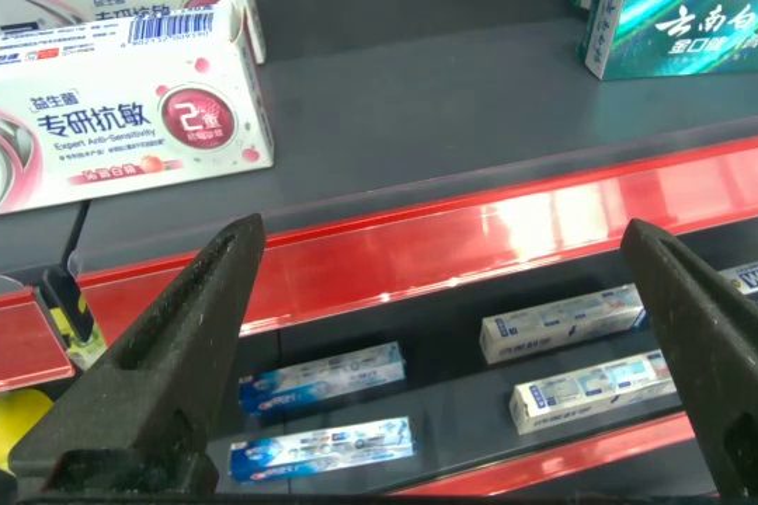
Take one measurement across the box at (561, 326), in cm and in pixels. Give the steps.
Actual span ≈ 6.0 cm
Edge pixels: (555, 301), (566, 343)
Span in the image = sqrt((566 - 555)^2 + (343 - 301)^2) = 43 px
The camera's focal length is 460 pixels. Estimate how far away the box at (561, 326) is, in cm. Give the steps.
Distance from the camera = focal length * actual span / span in the image = 460 * 6.0 / 43 = 64.2 cm
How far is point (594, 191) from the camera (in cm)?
21.3
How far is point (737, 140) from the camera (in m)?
0.221
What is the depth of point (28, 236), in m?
0.192
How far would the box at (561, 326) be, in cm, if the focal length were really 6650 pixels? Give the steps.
Distance from the camera = focal length * actual span / span in the image = 6650 * 6.0 / 43 = 927.9 cm
